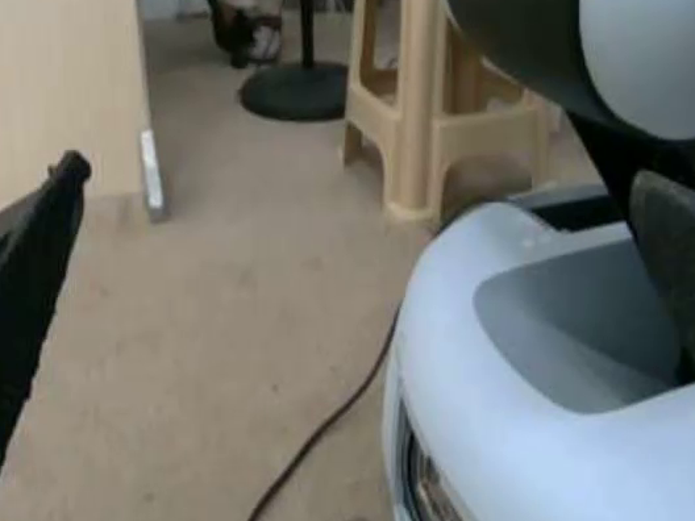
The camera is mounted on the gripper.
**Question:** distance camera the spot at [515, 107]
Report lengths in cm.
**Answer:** about 127.2 centimetres

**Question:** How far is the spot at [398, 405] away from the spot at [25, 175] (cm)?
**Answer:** about 97.8 centimetres

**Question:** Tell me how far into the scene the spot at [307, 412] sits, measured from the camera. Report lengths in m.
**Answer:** about 0.832 metres

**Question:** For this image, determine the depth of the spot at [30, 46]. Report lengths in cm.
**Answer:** about 118.2 centimetres

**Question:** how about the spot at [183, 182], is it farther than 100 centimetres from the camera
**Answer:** yes

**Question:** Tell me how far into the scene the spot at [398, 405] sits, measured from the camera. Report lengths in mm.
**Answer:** about 608 millimetres

